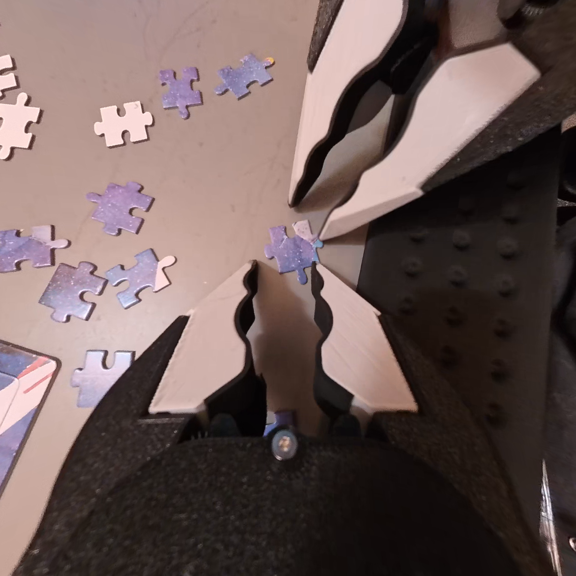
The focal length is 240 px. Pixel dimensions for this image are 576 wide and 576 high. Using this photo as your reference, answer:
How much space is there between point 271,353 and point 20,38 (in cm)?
29.0

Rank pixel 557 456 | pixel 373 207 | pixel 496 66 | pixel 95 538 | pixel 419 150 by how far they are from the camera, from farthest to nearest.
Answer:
pixel 557 456
pixel 373 207
pixel 419 150
pixel 496 66
pixel 95 538

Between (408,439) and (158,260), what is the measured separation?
156 millimetres

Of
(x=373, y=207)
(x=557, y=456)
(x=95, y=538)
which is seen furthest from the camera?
(x=557, y=456)

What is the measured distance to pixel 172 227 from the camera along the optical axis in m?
0.157

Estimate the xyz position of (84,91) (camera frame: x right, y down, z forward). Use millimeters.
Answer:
(-144, -139, 171)

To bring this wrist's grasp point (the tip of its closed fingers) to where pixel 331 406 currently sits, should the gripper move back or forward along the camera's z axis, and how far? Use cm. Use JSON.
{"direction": "back", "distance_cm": 7.7}

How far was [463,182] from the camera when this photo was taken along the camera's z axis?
14.3 centimetres

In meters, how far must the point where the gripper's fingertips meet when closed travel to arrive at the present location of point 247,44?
0.174

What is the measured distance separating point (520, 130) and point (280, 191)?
11.9cm

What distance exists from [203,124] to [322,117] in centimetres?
10.4

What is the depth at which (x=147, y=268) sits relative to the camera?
0.151m

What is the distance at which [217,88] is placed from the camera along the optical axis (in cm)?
17.4

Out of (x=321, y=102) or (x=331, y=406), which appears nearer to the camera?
(x=331, y=406)

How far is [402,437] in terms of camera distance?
5.6cm

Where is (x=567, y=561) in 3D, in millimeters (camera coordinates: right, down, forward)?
(144, 141, 124)

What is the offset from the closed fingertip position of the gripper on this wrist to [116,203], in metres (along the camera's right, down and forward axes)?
(-0.111, -0.041, 0.005)

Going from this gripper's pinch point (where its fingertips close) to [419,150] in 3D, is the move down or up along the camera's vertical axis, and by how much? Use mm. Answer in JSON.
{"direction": "up", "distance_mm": 37}

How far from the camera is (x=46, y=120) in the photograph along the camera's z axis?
16.6 cm

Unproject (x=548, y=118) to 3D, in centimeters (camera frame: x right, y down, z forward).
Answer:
(7.4, -4.8, 6.9)

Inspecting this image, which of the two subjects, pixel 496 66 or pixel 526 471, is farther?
pixel 526 471

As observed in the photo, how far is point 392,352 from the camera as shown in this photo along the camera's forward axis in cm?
7.8

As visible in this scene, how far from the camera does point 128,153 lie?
165 millimetres

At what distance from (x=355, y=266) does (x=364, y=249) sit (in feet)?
0.042

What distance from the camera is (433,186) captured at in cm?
9.4

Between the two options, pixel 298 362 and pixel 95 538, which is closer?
pixel 95 538
